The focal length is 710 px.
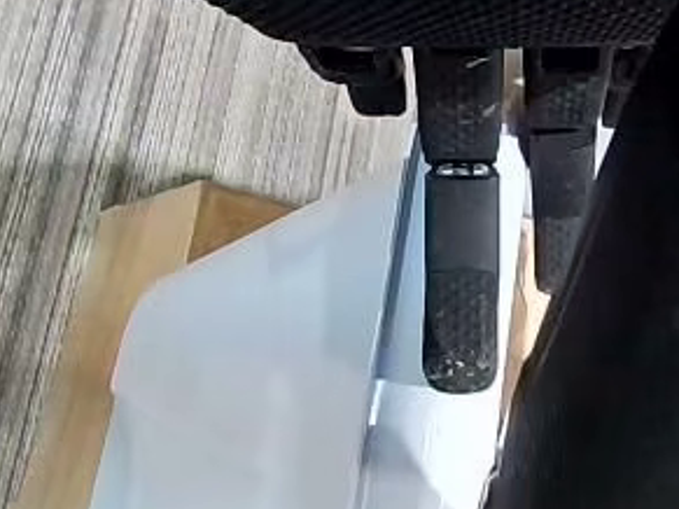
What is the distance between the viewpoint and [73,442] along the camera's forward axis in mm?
561

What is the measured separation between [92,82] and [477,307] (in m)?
0.47

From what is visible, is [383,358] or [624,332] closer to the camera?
[624,332]

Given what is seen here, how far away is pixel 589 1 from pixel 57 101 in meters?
0.54

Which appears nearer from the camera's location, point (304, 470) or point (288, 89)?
point (304, 470)

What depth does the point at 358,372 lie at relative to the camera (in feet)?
0.67

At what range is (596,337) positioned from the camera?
7.3cm

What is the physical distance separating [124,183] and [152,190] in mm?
19

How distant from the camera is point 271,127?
0.63 m

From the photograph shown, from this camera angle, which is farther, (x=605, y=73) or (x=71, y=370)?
(x=71, y=370)

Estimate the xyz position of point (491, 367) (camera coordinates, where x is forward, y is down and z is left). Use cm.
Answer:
(17.3, 2.8, -3.7)

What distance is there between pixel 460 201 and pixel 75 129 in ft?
1.49

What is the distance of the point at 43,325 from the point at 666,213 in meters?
0.54

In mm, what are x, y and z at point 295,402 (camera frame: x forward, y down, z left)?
(233, 45, 12)

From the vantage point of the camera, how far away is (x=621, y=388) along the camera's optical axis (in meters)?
0.07

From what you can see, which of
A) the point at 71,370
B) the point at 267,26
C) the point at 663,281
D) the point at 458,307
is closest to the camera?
the point at 663,281

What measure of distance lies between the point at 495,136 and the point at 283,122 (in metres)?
0.49

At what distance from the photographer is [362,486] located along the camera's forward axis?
19.4 cm

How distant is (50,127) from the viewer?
0.56 metres

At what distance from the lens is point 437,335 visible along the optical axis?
0.17 meters

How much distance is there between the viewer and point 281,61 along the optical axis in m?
0.64

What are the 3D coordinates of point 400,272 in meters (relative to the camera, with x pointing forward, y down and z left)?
(0.203, 0.005, -0.017)

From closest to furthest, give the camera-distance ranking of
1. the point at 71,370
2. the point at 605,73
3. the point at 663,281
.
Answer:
the point at 663,281 < the point at 605,73 < the point at 71,370
